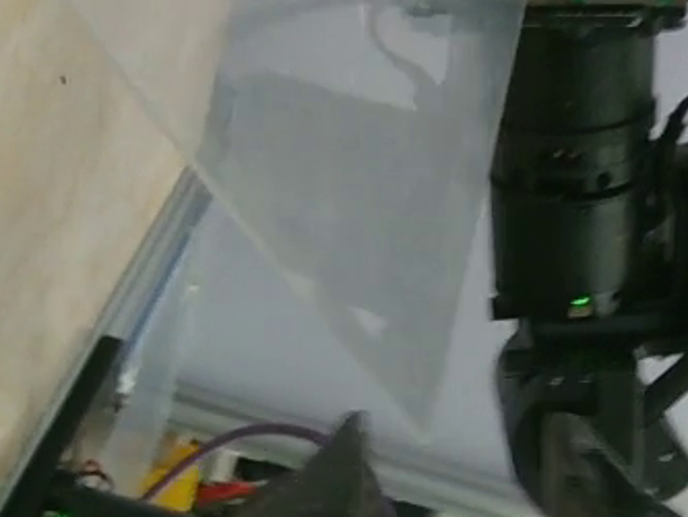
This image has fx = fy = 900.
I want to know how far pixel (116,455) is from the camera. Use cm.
~56.7 centimetres
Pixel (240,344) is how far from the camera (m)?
~0.728 metres
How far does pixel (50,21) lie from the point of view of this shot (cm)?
~24.3 centimetres
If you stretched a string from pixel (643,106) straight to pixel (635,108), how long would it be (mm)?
~3 millimetres
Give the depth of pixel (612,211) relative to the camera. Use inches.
~11.3 inches
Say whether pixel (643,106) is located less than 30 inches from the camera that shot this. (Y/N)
Y
